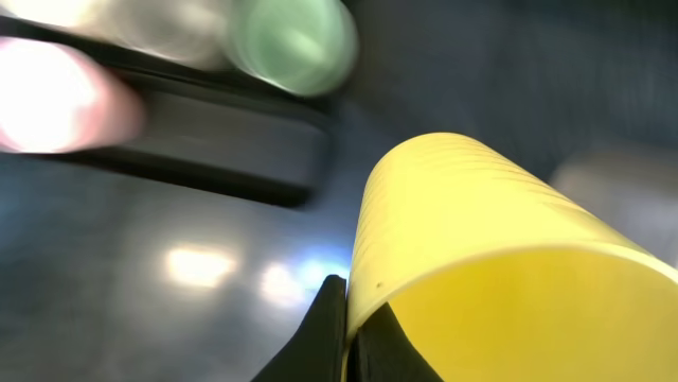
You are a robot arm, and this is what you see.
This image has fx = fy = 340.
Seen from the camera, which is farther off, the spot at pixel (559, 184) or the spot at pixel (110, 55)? spot at pixel (559, 184)
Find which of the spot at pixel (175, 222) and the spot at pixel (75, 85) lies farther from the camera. spot at pixel (175, 222)
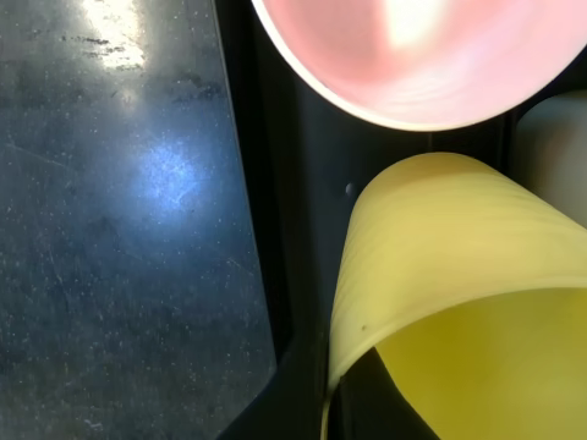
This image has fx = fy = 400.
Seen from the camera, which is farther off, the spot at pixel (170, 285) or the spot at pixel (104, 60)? spot at pixel (170, 285)
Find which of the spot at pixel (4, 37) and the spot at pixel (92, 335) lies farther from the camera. spot at pixel (92, 335)
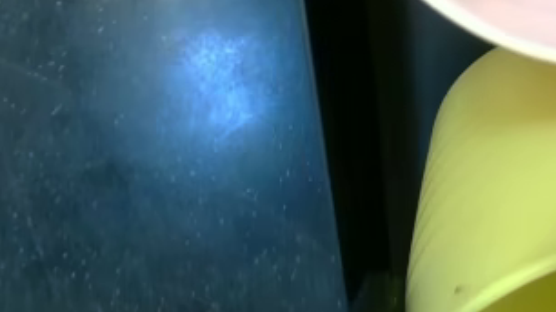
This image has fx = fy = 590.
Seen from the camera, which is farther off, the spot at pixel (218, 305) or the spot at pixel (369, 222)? spot at pixel (218, 305)
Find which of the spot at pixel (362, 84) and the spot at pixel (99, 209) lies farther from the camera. spot at pixel (99, 209)
